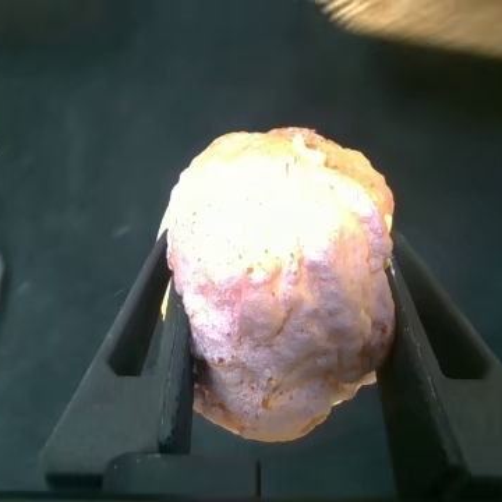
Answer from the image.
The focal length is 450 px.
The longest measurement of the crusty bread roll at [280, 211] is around 7.1cm.
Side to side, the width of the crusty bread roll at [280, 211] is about 4.4cm.
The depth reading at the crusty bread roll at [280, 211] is 8.9cm.
